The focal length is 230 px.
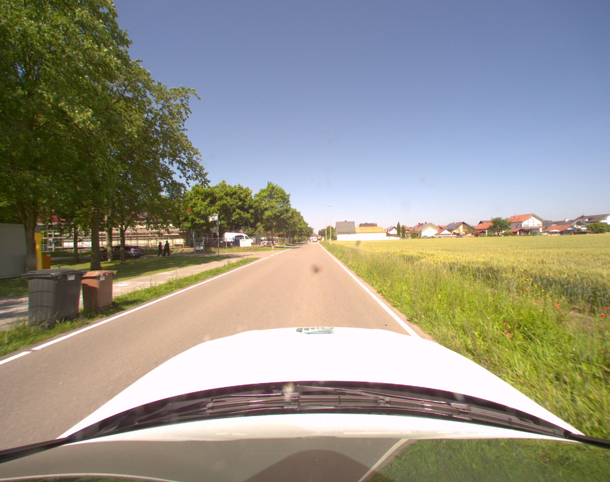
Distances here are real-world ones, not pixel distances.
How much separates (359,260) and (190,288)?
22.6 ft

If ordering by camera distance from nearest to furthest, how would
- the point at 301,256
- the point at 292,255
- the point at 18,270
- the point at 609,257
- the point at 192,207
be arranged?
1. the point at 609,257
2. the point at 18,270
3. the point at 301,256
4. the point at 292,255
5. the point at 192,207

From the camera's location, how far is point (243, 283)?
8.13 meters

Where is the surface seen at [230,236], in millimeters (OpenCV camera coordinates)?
(-13964, -834, 44443)

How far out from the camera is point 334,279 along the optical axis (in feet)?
28.8

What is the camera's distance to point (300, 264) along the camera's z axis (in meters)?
14.4

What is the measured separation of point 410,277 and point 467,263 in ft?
9.81

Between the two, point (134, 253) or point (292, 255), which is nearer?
point (292, 255)

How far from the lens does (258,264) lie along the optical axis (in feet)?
47.2

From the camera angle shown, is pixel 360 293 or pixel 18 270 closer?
pixel 360 293

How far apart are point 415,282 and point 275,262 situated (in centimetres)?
1160

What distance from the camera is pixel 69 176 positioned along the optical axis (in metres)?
11.0

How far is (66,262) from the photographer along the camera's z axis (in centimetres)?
2284

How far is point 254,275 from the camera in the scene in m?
10.1

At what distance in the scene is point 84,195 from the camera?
12226mm

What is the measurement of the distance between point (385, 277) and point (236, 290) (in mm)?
4477

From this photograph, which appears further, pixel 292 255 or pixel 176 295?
pixel 292 255

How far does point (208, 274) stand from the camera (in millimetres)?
10315

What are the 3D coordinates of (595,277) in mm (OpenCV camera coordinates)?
(5119, 628, 3970)

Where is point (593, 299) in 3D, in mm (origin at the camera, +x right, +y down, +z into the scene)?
(5039, 1003, 3946)

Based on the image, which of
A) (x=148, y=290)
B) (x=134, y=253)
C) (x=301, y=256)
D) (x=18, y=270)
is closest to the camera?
(x=148, y=290)

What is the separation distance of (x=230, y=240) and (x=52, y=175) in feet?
106

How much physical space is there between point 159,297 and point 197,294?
0.91 meters
